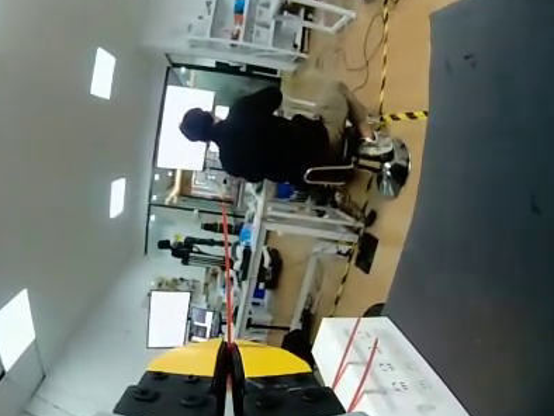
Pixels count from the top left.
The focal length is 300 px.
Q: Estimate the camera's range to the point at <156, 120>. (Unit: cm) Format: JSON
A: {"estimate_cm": 524.8}
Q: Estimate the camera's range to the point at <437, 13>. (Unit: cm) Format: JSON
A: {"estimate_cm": 32.0}
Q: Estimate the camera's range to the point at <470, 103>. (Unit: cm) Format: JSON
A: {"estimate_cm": 28.5}
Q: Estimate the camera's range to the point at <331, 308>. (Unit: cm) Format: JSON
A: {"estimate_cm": 224.0}
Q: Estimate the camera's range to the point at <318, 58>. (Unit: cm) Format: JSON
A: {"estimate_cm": 330.2}
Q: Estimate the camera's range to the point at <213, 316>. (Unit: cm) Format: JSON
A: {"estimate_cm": 239.1}
